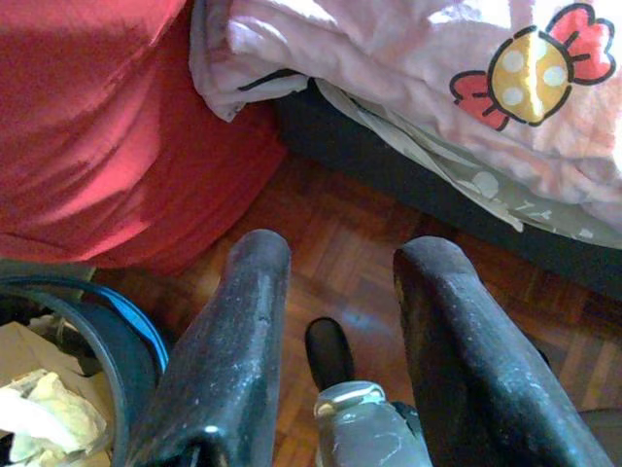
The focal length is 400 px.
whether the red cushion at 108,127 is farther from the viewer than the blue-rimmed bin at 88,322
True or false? false
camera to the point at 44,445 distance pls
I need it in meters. approx. 0.528 m
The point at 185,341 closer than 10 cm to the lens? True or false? true
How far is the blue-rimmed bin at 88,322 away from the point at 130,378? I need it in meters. approx. 0.085 m
